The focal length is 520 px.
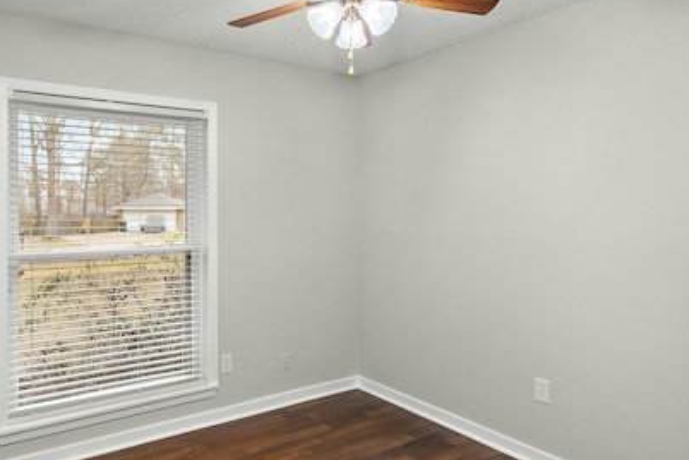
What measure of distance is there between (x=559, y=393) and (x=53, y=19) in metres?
3.32

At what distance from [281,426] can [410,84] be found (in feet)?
7.85

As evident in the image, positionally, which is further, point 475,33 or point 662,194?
point 475,33

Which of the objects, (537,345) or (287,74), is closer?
(537,345)

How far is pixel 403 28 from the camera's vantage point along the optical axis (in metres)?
2.97

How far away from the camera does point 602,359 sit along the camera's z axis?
2748mm

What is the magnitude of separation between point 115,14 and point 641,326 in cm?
298

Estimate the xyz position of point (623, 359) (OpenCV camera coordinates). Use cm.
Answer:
(128, 60, 268)

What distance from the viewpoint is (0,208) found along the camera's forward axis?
2408 millimetres

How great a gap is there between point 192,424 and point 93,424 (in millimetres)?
616

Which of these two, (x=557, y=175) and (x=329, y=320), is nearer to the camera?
(x=557, y=175)

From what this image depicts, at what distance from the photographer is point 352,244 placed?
3.99m

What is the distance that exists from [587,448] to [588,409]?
0.65ft

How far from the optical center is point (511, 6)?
8.97ft

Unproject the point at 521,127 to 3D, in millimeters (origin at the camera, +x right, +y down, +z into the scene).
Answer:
(958, -571, 3018)

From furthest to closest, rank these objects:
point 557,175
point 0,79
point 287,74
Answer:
point 287,74 > point 557,175 > point 0,79

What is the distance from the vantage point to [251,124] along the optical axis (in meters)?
3.38

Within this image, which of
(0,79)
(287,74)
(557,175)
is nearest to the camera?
(0,79)

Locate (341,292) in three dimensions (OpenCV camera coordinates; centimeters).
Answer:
(-4, 46, 394)

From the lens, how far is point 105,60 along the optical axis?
2.73 meters

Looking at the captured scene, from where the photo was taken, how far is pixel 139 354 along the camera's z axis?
300 centimetres

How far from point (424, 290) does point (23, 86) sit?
270 cm

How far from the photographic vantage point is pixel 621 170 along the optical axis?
8.66 ft
